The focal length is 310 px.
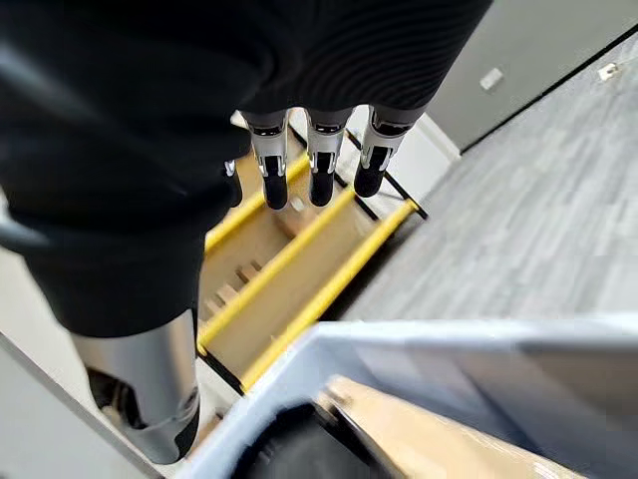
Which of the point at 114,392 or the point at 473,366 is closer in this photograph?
the point at 114,392

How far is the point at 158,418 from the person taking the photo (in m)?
0.089

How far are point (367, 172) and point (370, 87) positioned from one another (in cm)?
8.8

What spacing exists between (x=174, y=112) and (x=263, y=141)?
10.4cm

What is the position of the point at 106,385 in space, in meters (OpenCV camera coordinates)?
(-0.051, 0.034, 0.081)

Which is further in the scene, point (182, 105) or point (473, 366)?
point (473, 366)

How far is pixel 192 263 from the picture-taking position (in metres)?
0.072

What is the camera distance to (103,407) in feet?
0.277

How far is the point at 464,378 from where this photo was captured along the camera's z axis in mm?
209

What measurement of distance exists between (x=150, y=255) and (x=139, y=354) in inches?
1.17

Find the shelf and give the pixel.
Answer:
(289, 258)

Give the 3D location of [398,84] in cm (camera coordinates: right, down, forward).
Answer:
(2.4, -4.4, 8.1)

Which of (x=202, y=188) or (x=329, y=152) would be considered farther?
(x=329, y=152)

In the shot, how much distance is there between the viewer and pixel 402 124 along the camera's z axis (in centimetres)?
11.8

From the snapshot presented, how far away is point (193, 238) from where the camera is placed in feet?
0.220

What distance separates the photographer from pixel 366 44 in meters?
0.067

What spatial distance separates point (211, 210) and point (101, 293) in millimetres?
29

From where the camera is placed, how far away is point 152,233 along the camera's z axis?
61mm
